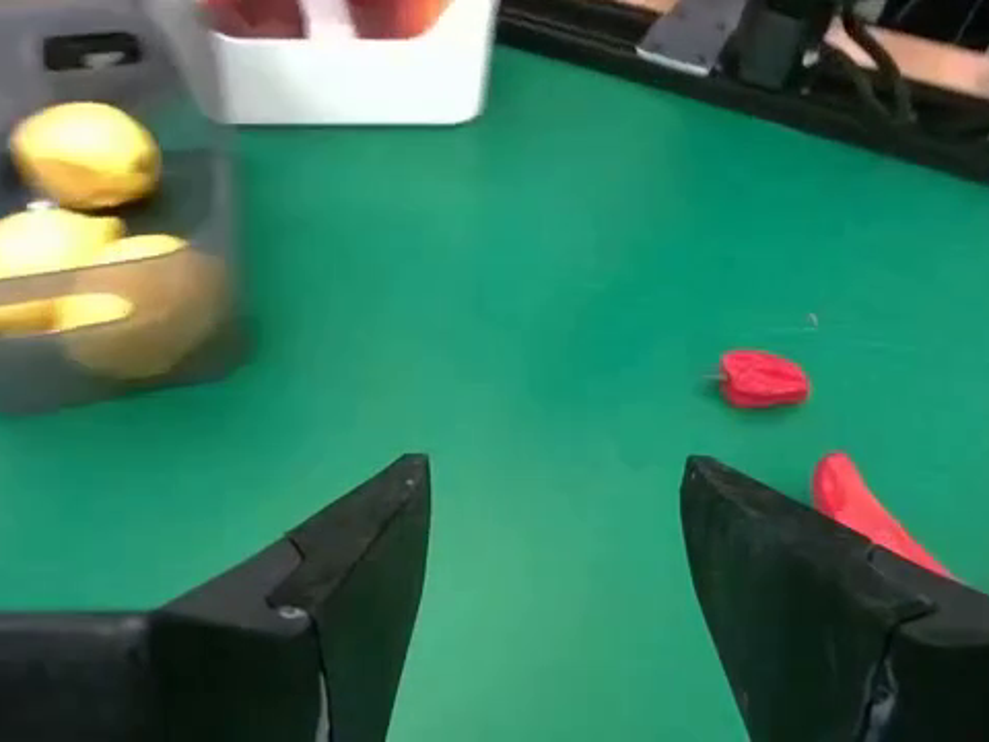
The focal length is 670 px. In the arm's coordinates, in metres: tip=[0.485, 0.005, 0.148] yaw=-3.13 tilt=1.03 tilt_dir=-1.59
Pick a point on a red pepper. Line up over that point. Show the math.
Red pepper: pixel (765, 382)
Going straight down, the gripper lands at: (502, 720)
Gap right in the image: about 0.118 m
Gap up in the image: about 0.134 m
Image right, in the arm's axes = (cos(yaw), sin(yaw)) = (cos(-3.13), sin(-3.13)) = (-1.000, -0.012)
Image up, in the arm's axes = (-sin(yaw), cos(yaw)) = (0.012, -1.000)
Move = gap right * image right + gap up * image up = 0.118 * (-1.000, -0.012) + 0.134 * (0.012, -1.000) = (-0.116, -0.135) m
New position = tip + move = (0.485, 0.005) + (-0.116, -0.135) = (0.369, -0.130) m
Length of the move = sqrt((-0.116)^2 + (-0.135)^2) = 0.178 m
Lined up before the move (within 0.02 m)? 0.178 >= 0.02, so no
